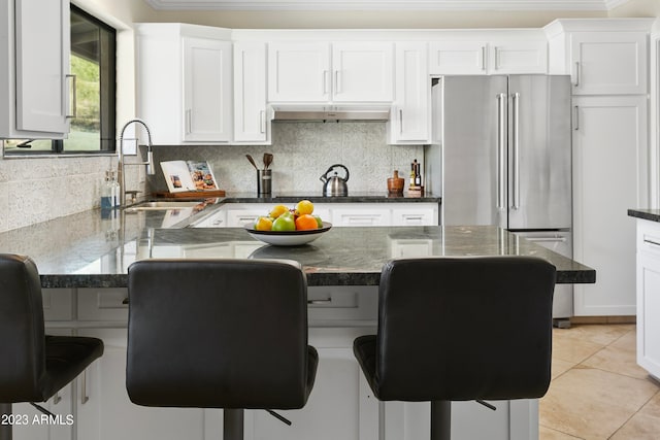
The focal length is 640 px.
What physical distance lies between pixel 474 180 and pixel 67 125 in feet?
9.44

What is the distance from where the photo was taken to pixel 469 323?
4.71ft

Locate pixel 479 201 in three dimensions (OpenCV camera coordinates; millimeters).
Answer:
(1053, -131, 4508)

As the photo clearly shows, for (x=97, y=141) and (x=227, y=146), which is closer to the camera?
(x=97, y=141)

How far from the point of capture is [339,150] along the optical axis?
5.34 m

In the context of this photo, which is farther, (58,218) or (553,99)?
(553,99)

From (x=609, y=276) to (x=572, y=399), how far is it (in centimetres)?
173

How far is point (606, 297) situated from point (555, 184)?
928 mm

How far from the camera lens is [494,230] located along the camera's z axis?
2.57 metres

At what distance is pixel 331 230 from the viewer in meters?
2.64

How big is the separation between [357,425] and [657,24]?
13.0 feet

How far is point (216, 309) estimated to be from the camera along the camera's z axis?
138cm

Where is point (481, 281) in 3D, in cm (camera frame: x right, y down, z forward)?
(33, 14, 141)

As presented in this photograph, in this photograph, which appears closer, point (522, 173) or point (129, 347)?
point (129, 347)

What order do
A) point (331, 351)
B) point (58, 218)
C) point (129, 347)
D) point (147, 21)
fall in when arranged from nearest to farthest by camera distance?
point (129, 347) < point (331, 351) < point (58, 218) < point (147, 21)

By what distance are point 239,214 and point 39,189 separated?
69.5 inches

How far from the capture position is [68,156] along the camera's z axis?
346cm

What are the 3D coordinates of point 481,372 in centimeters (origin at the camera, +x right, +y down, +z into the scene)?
(34, 35, 145)

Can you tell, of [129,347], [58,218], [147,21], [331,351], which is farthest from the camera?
[147,21]

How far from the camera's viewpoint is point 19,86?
2018 millimetres

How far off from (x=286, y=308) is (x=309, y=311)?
0.56m

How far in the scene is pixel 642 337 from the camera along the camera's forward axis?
3.46m

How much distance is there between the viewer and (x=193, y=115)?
479cm
